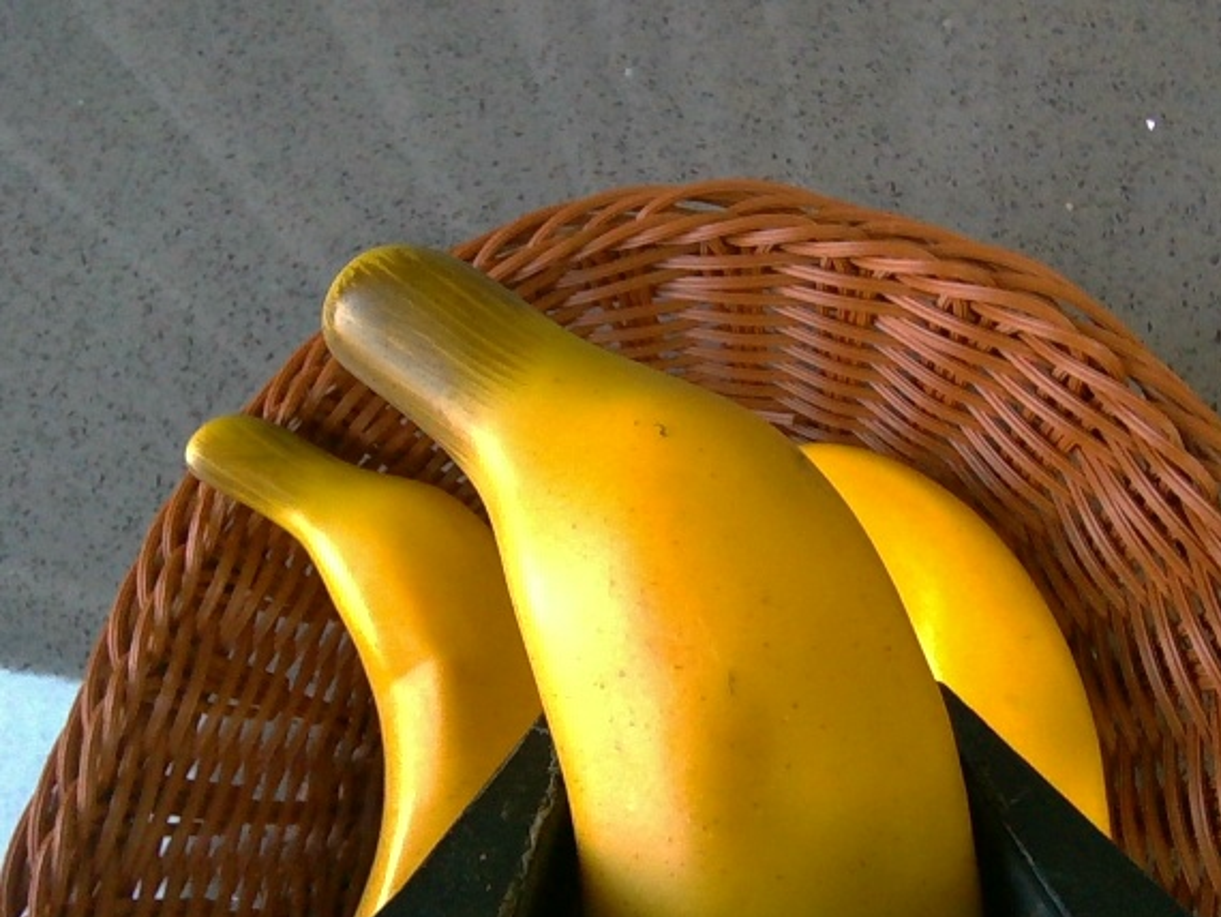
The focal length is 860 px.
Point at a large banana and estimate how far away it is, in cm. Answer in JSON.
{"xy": [744, 705], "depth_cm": 6.9}
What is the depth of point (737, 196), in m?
0.188
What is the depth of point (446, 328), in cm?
8.9
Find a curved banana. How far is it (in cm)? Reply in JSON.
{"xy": [988, 630], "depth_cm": 16.0}
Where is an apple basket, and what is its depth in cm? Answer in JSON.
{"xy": [193, 845], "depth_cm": 18.2}
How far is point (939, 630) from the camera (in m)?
0.161
